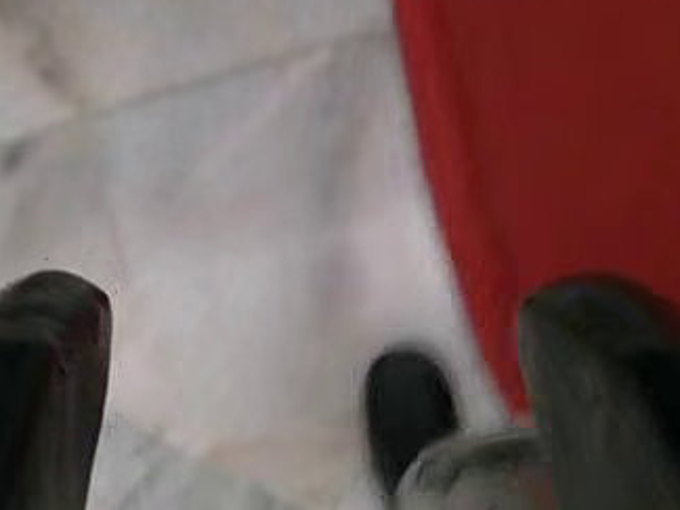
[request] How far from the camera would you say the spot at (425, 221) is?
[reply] 63.9 cm.
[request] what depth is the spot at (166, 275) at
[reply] 64.1 cm.
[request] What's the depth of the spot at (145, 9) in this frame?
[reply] 64.6 cm.
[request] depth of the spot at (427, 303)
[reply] 63.9 cm.
